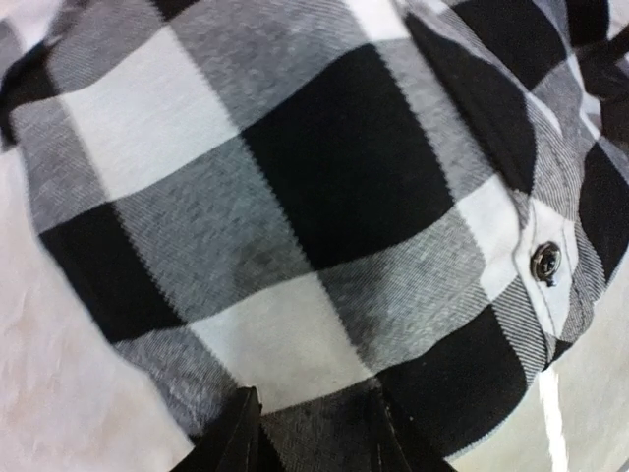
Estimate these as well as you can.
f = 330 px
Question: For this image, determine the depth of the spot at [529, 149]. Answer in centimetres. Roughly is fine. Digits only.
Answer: 8

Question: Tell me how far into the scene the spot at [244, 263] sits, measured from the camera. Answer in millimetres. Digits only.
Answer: 88

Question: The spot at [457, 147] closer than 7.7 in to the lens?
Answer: Yes

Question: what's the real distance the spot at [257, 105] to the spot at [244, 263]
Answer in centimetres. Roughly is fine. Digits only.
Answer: 4

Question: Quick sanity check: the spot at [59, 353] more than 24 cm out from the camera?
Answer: No

